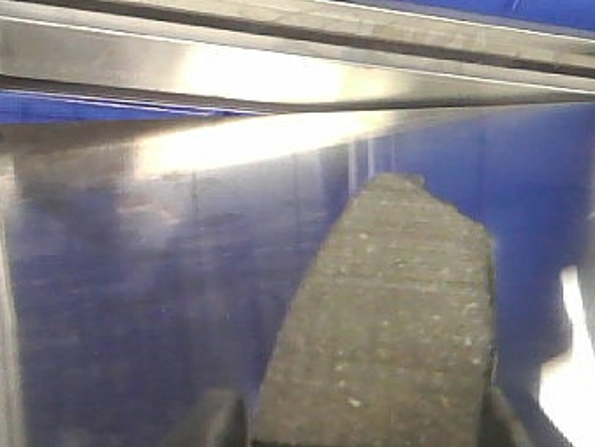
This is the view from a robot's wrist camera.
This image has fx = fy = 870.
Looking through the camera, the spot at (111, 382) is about 0.414 m away.
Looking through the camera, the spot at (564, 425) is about 0.417 m away.
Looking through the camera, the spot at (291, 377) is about 0.118 m away.
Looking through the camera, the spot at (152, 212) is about 0.527 m away.
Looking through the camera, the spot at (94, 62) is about 0.594 m away.
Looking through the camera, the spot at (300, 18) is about 0.653 m away.
